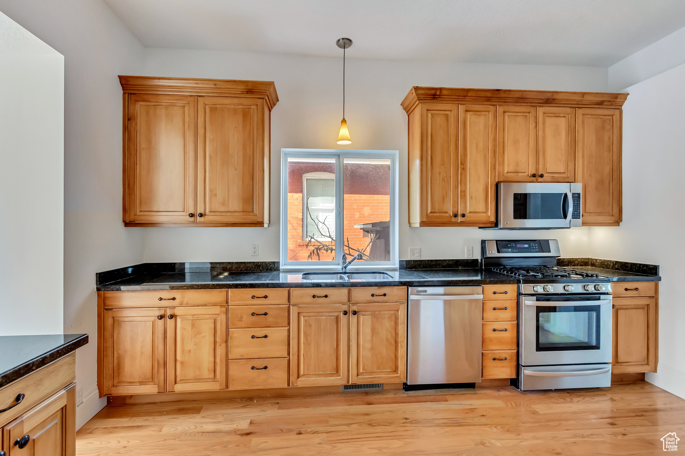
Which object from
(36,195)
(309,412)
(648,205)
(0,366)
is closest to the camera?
(0,366)

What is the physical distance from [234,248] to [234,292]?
668 millimetres

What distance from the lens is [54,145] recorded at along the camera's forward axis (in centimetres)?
195

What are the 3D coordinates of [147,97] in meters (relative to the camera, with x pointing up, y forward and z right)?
(1.03, 2.60, -1.52)

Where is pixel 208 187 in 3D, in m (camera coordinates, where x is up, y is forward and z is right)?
(0.32, 2.64, -1.06)

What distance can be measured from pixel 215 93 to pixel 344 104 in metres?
1.10

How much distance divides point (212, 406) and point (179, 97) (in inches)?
93.1

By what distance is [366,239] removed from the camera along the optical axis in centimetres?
319

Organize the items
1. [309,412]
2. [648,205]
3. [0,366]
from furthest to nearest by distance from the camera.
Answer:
[648,205] > [309,412] > [0,366]

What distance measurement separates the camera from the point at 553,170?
9.55ft

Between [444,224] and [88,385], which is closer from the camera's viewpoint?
[88,385]

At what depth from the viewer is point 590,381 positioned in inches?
104

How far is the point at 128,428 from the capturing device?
7.08ft

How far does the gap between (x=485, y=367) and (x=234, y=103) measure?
2.89 m

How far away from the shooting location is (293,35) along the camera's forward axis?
2744 mm

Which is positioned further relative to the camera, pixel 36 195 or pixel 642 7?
pixel 642 7

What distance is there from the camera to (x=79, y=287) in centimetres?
213

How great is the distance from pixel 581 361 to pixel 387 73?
2950mm

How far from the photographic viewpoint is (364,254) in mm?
3174

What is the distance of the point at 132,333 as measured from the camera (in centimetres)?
236

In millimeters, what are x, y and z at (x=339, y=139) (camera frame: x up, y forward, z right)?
(685, 2582, -22)

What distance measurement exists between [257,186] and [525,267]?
102 inches

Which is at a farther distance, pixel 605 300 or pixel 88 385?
pixel 605 300
